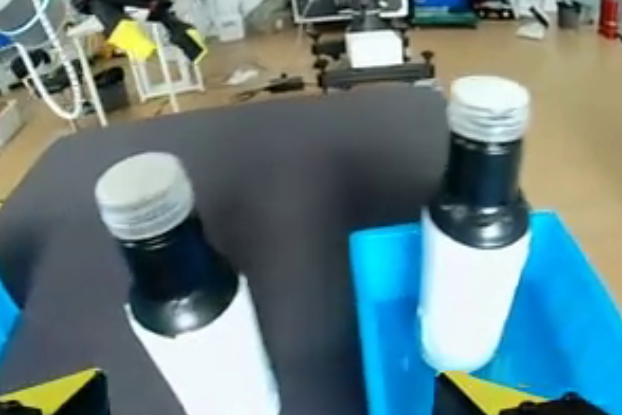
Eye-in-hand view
Find which of the grey cap at (142, 193) and the bottle at (191, 308) lies farther from the camera.
A) the grey cap
B) the bottle
B
the grey cap at (142, 193), width
A) 4.0 centimeters
B) 2.8 centimeters
A
